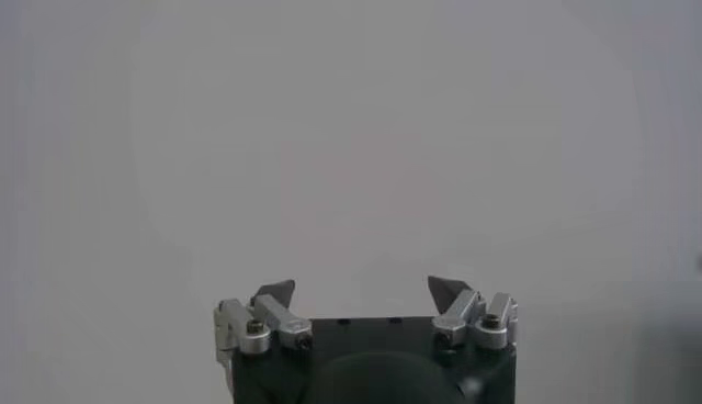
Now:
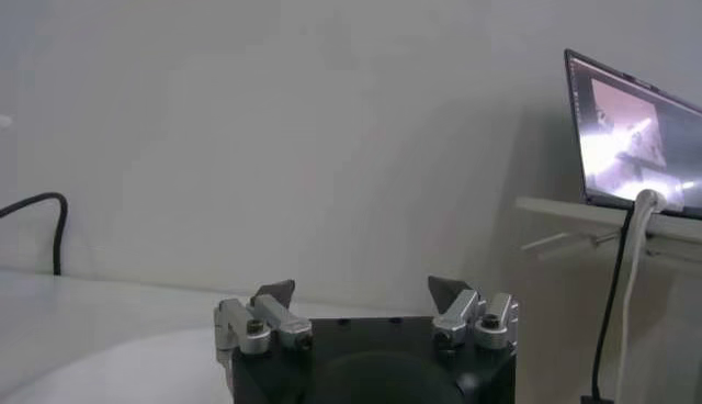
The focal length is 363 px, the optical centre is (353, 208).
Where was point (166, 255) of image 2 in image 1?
out of view
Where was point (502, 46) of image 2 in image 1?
[606, 243]
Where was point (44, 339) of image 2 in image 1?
out of view
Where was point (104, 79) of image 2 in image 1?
[135, 297]
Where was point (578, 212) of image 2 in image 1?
out of view
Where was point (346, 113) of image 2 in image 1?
hidden
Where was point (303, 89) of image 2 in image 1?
[354, 305]
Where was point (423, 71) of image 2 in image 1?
[504, 279]
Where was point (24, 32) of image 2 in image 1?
[69, 252]
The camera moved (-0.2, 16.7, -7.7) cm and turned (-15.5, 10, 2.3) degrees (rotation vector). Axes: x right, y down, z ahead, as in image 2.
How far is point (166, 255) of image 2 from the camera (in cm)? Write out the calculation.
Match in image 1: out of view, so can't triangulate
Depth by eye ≈ 49.3 cm
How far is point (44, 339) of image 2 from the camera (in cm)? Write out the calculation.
Match in image 1: out of view, so can't triangulate
Depth by eye ≈ 32.5 cm
